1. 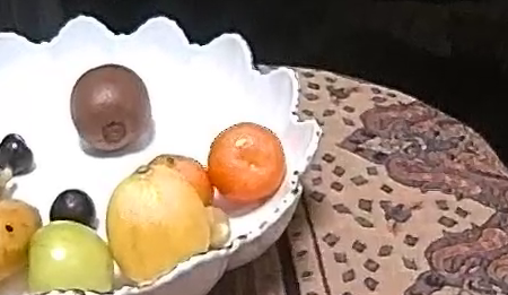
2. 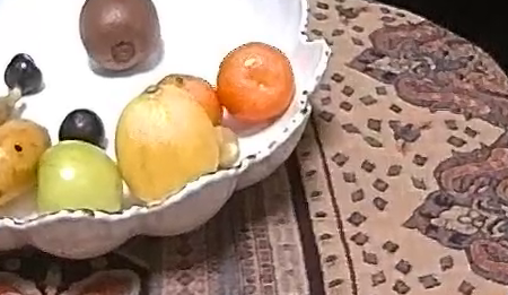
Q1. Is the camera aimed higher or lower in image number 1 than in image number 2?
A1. higher

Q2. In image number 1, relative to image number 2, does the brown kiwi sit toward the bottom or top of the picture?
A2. bottom

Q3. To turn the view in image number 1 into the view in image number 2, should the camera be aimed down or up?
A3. down

